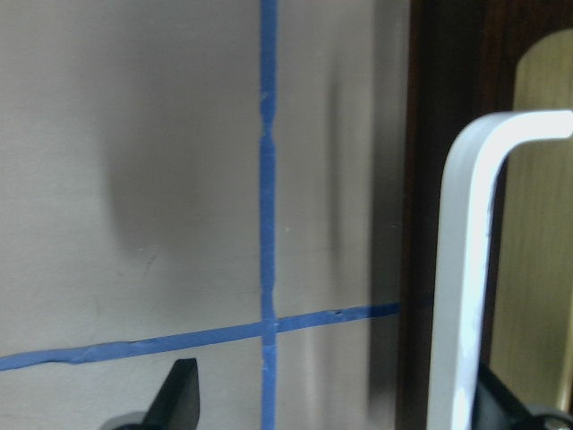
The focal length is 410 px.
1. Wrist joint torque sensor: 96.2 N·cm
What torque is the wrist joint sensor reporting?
96.2 N·cm
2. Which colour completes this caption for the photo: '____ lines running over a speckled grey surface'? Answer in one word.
Blue
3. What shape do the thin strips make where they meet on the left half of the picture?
A cross
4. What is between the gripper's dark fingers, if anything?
A pale, curved handle
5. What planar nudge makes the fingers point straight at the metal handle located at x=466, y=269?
5.1cm to the right / 4.0cm up
